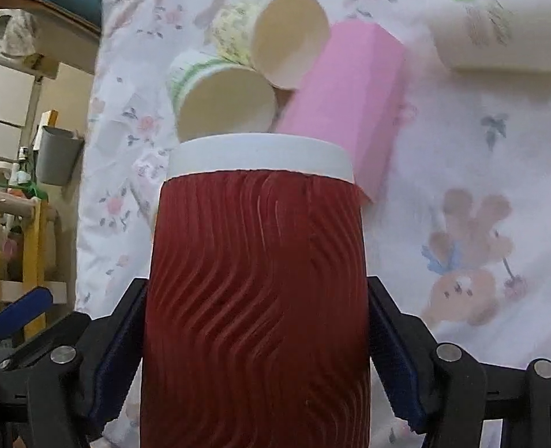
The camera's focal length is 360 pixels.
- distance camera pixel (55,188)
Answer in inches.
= 61.5
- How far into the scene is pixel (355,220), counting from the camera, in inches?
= 4.0
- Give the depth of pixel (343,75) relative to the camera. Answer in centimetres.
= 17.4
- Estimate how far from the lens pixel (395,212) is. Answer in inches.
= 7.9
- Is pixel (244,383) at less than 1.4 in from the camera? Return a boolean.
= false
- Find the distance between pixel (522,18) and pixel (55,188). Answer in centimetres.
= 190.6
